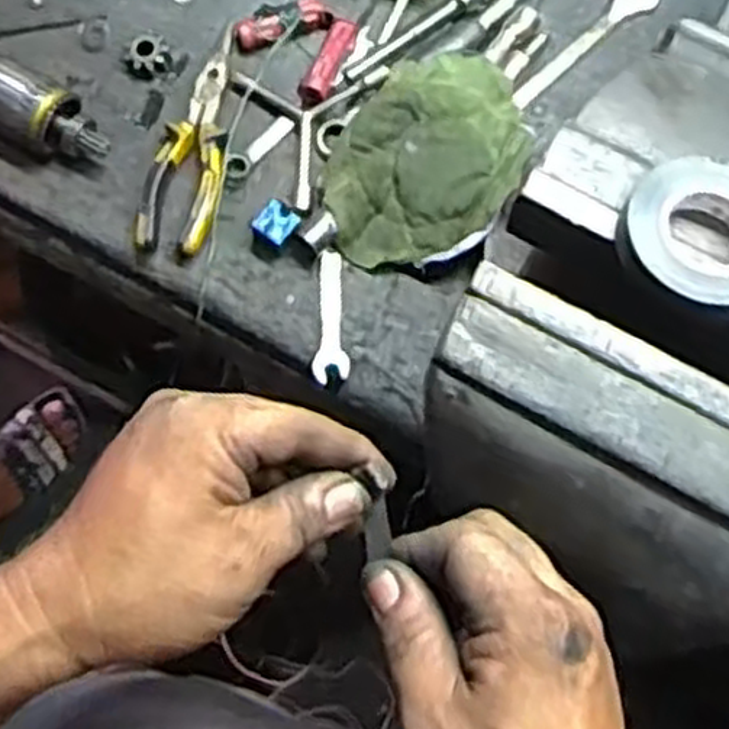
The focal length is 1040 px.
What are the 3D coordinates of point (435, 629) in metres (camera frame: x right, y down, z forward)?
(0.025, 0.094, 0.383)

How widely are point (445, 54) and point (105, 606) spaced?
51.9 cm

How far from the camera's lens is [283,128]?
2.503 feet

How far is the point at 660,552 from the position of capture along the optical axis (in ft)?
1.467

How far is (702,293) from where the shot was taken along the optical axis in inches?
16.94

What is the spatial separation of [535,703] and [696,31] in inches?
15.50

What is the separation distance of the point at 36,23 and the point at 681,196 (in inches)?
21.73

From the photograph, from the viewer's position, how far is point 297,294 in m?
0.735

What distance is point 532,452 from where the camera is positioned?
44.9 centimetres

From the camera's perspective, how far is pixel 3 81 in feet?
2.363

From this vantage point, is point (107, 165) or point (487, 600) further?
point (107, 165)

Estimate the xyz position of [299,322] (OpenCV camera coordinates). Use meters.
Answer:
(-0.046, -0.030, 0.731)

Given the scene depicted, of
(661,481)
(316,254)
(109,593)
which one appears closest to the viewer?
(109,593)

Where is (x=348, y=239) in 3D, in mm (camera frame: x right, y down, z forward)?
(-11, -89, 730)

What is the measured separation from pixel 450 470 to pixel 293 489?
0.271ft

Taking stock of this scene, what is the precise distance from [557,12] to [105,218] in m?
0.378

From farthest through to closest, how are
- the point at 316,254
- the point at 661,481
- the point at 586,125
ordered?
the point at 316,254, the point at 586,125, the point at 661,481

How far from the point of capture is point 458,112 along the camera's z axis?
738mm

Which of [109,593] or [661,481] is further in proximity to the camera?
[661,481]

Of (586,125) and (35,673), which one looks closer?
(35,673)

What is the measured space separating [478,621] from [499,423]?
3.97 inches

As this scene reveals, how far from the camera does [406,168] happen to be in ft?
2.385

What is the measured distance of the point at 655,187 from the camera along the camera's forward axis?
0.445 meters
